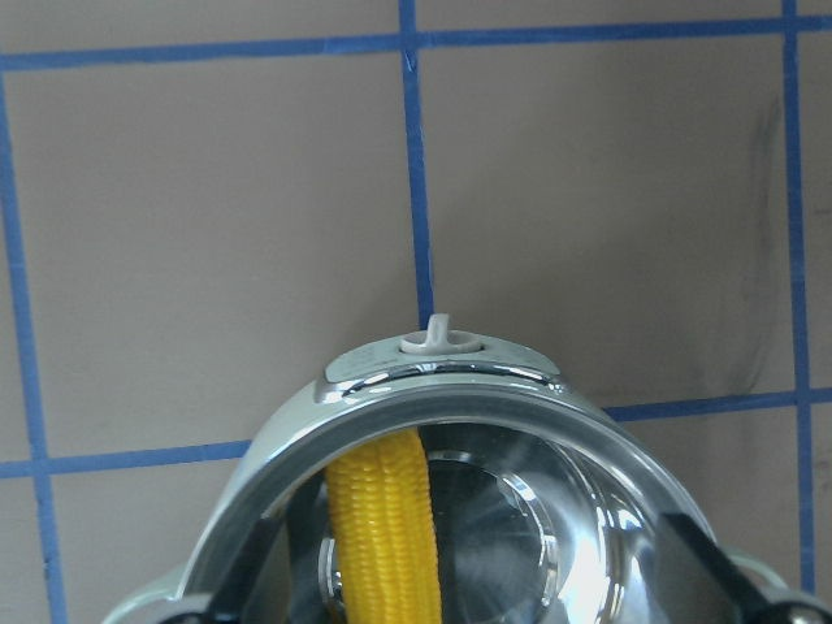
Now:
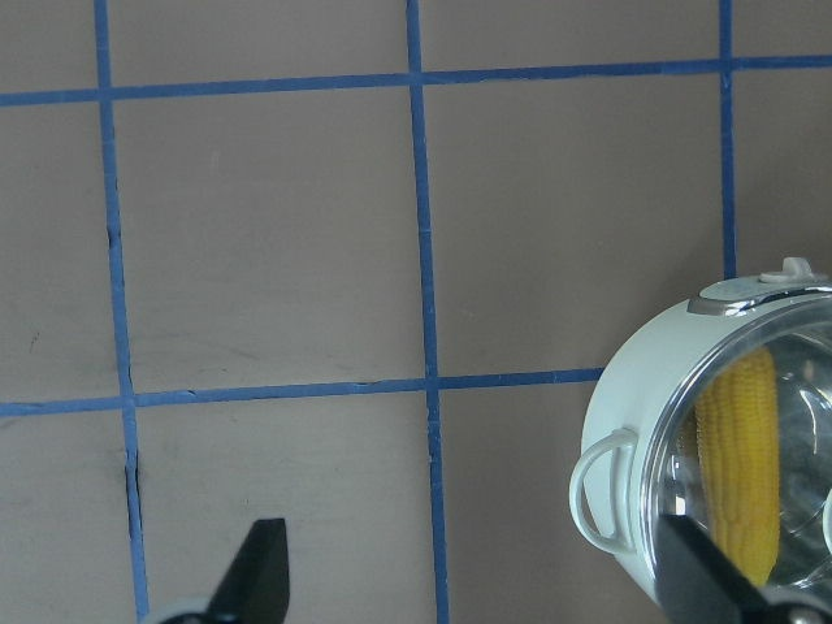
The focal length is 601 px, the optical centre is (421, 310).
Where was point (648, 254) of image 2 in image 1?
[317, 291]
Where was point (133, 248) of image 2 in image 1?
out of view
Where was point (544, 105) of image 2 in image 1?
[168, 98]
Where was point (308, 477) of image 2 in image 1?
out of view
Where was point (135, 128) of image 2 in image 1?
out of view
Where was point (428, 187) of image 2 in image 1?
[17, 210]
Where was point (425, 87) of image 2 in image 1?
[7, 75]
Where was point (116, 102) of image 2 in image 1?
out of view
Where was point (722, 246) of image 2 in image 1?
[414, 278]
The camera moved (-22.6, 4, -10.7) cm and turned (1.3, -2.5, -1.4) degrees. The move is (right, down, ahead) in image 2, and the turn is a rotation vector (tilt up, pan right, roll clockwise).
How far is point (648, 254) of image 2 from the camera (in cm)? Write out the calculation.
In image 1: (317, 291)
Lens distortion: small
With the camera's turn undone = (317, 291) rotated by (-1.3, 2.5, 1.4) degrees = (344, 303)
Shift in x = 344 - 648 = -304 px
Pixels from centre = 344 - 421 = -77 px
Depth = (focal length * move right - pixels from centre * move ahead) / shift = (601 * (-22.6) - (-77) * (-10.7)) / (-304) = (-13582.6 - 823.9) / (-304) = -14406.5 / (-304) = 47.4 cm
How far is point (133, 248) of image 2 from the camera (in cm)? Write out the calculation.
In image 1: out of view, so can't triangulate
Depth ≈ 47.0 cm
